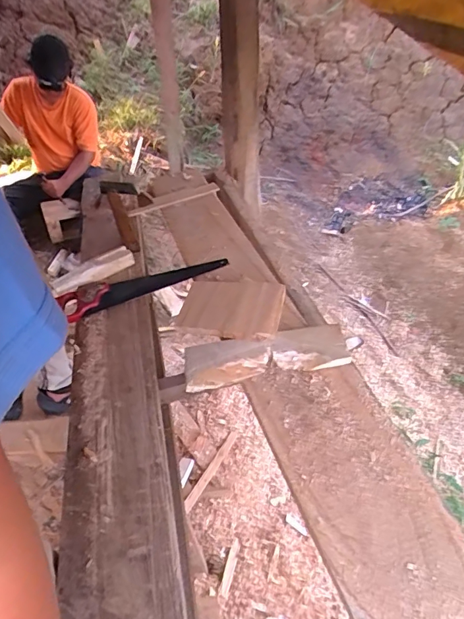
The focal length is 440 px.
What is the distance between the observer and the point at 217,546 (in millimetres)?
1214

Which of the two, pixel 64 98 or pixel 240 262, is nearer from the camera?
pixel 240 262

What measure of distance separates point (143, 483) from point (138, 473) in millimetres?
22

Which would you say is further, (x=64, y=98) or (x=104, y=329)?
(x=64, y=98)

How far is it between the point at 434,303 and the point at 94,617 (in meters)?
2.315

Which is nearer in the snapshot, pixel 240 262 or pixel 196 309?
pixel 196 309

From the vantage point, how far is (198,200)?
4.050ft

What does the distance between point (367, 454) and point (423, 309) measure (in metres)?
1.952

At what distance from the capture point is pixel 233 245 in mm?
1077

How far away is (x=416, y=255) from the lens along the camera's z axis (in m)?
2.629

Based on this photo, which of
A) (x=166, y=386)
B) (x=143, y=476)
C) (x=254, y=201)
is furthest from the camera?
(x=254, y=201)

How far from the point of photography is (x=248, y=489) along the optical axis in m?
1.350

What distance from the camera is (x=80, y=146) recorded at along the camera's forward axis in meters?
2.287

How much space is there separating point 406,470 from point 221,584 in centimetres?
78.2

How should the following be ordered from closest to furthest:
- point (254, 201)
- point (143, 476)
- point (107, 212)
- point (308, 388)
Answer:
1. point (143, 476)
2. point (308, 388)
3. point (107, 212)
4. point (254, 201)

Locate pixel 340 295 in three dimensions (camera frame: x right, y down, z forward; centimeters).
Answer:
(61.2, -7.6, 248.9)

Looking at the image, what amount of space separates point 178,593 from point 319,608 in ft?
2.946

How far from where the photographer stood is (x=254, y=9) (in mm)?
1134

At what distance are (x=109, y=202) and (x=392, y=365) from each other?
1.648 metres

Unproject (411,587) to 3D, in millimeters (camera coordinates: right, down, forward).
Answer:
(216, 334, 530)

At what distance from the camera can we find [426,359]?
224.2cm

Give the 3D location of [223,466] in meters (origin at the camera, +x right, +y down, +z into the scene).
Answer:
(-0.027, 0.479, 1.344)

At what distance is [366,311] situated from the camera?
243.5 cm
